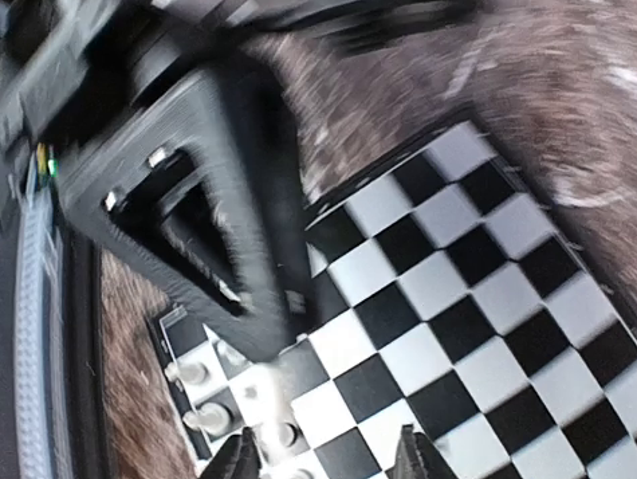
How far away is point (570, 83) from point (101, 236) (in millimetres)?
319

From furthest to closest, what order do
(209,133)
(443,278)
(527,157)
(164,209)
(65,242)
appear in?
(65,242) > (527,157) > (443,278) > (164,209) > (209,133)

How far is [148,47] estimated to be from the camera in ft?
0.330

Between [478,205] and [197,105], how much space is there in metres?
0.209

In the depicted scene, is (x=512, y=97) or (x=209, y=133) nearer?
(x=209, y=133)

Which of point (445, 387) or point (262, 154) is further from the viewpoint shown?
point (445, 387)

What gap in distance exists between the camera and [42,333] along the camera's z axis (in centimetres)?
38.2

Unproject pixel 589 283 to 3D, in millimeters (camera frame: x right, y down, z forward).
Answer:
(155, 27, 233)

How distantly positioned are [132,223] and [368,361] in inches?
6.99

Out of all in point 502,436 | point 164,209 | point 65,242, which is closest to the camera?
point 164,209

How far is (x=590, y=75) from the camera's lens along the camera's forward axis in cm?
28.6

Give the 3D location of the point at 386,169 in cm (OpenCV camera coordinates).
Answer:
(4.5, -4.6, 30.0)

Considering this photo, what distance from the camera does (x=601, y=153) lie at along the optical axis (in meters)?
0.268

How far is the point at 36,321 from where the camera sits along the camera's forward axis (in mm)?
389

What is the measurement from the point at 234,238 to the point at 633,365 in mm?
229

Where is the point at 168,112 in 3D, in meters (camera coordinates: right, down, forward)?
(-0.037, -0.031, 0.107)

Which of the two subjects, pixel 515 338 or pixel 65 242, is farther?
pixel 65 242

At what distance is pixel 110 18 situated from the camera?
3.58 inches

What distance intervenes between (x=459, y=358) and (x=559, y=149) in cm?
15.7

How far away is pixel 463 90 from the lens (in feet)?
1.043

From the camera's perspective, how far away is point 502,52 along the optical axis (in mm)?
317

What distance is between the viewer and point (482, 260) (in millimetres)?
260

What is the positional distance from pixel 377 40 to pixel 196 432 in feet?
0.871
